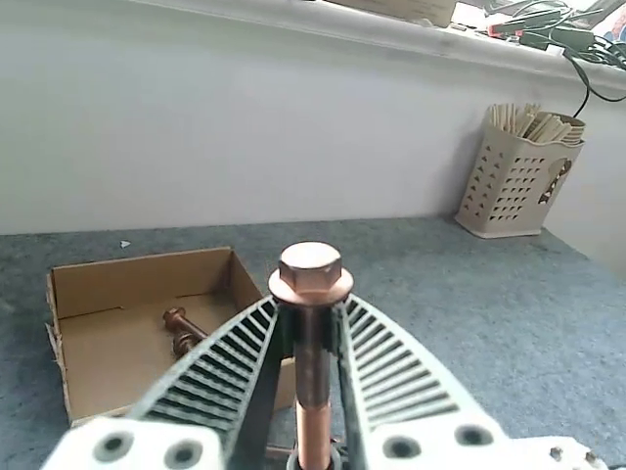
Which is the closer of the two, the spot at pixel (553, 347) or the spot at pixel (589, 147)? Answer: the spot at pixel (553, 347)
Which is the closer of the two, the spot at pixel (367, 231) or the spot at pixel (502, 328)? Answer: the spot at pixel (502, 328)
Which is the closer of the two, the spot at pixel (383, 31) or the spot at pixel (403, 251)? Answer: the spot at pixel (383, 31)
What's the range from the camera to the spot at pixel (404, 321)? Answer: 46.1 centimeters
